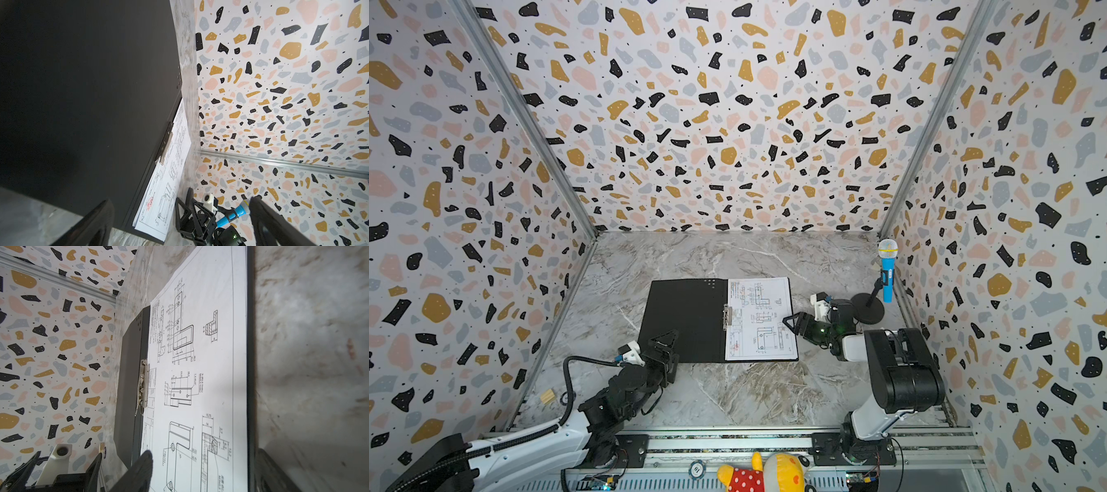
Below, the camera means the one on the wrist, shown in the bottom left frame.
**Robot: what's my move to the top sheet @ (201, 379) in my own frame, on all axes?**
Left by 0.000 m, up by 0.016 m, forward by 0.067 m

